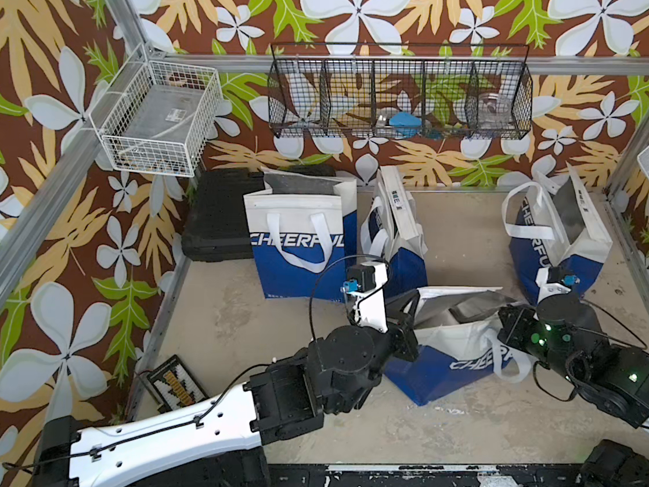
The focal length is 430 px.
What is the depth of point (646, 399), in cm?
49.4
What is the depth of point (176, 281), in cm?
109.6
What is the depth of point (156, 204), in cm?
101.5
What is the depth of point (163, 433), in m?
0.449
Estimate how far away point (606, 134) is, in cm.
112.7
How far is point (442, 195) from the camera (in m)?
1.223
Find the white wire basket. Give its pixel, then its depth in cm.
(158, 126), 85.8 cm
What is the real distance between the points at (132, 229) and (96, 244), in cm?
12.3
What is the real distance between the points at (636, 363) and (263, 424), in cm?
45.1
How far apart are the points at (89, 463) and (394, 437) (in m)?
0.531
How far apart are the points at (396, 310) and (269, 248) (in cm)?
39.5
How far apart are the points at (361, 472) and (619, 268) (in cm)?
78.2
